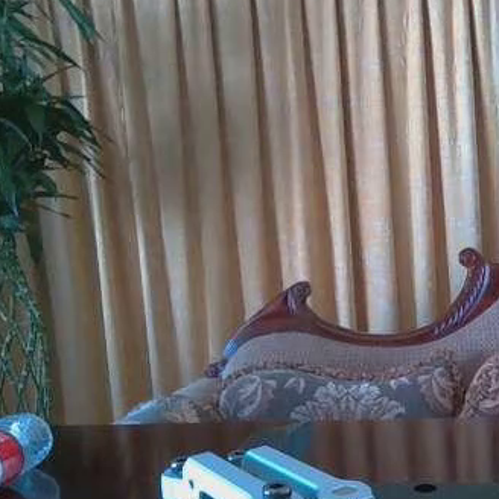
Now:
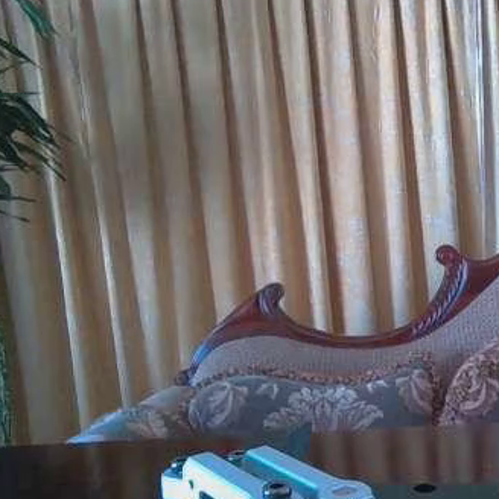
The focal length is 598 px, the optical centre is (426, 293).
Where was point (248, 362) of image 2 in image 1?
[276, 357]
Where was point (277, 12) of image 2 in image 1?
[310, 19]
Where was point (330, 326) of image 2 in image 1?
[355, 324]
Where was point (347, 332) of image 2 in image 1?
[371, 330]
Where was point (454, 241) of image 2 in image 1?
[476, 244]
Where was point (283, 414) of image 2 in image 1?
[309, 407]
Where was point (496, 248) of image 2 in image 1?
out of view
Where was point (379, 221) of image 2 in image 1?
[404, 223]
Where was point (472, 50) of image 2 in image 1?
[498, 58]
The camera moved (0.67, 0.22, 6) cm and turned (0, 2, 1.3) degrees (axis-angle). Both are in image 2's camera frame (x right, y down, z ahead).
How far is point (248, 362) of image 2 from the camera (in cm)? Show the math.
In image 1: (276, 357)
Lens distortion: small
Corrected for the turn = (276, 357) rotated by (0, -2, -1.3) degrees = (255, 361)
Parallax in x = 255 - 248 = 7 px, too small to triangulate
Depth by eye: about 178.1 cm
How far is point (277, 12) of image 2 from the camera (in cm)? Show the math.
In image 1: (310, 19)
Lens distortion: small
Corrected for the turn = (310, 19) rotated by (0, -2, -1.3) degrees = (282, 20)
Parallax in y = 20 - 12 = 8 px, too small to triangulate
Depth by eye: about 230.7 cm
